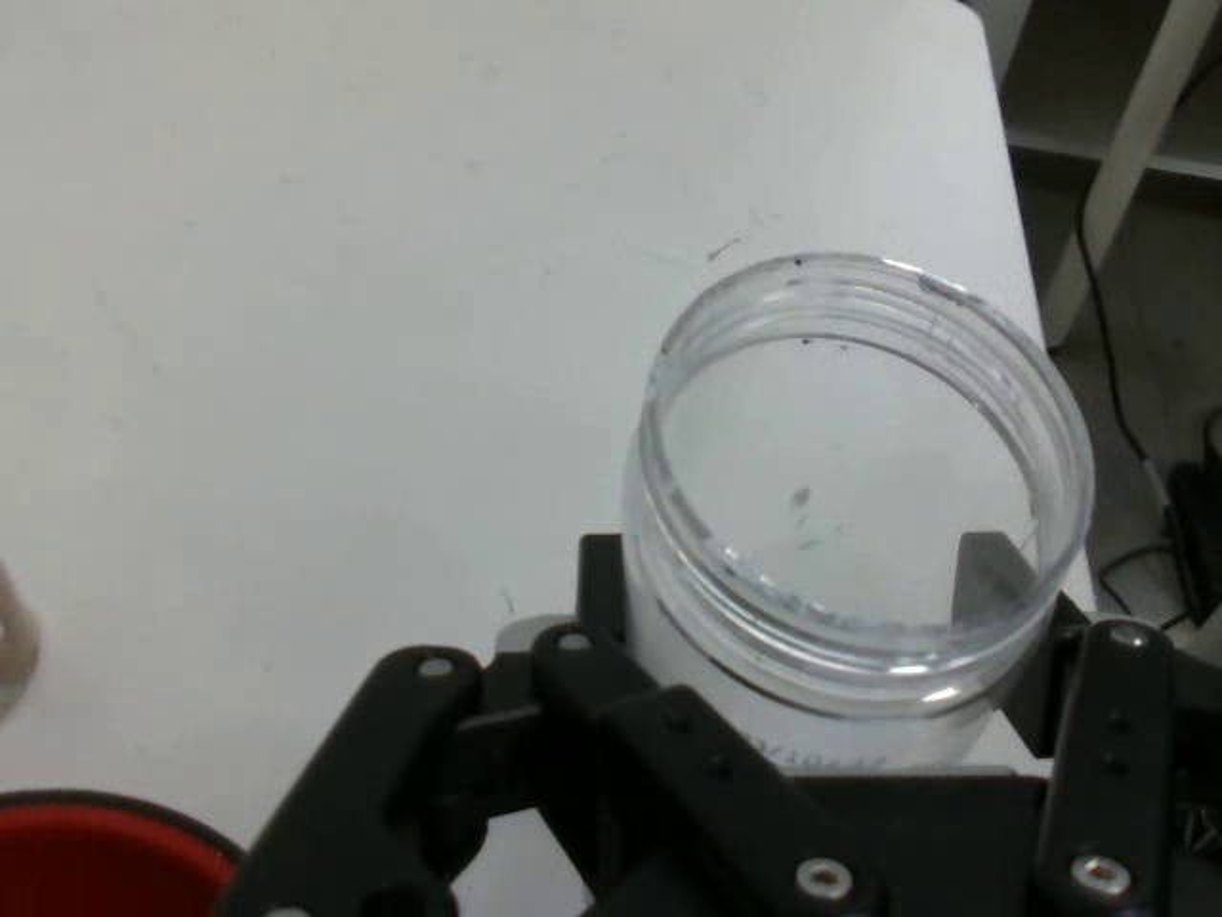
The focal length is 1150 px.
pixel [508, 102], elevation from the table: 0.0in
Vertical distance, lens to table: 13.4in
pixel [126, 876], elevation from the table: 1.7in
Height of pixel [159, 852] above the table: 2.2in
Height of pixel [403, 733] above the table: 8.7in
